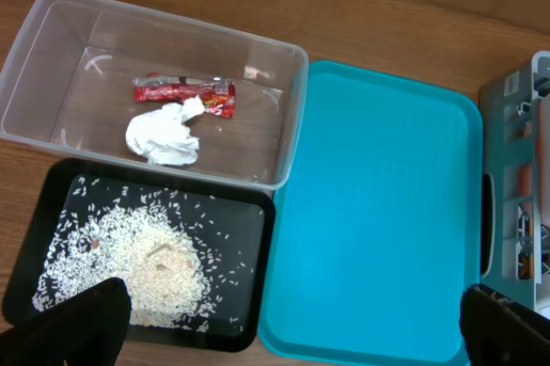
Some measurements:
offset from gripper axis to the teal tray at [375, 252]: right by 10.8 cm, down by 23.6 cm
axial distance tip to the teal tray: 31.5 cm
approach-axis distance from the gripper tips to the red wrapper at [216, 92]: 39.9 cm
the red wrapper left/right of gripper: left
